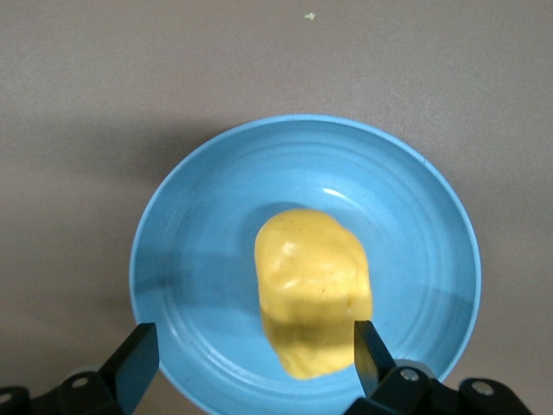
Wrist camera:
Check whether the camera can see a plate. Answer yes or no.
Yes.
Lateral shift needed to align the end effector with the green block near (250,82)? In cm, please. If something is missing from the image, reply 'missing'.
missing
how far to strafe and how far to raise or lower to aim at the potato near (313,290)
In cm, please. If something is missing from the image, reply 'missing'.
right by 2.7 / up by 2.2
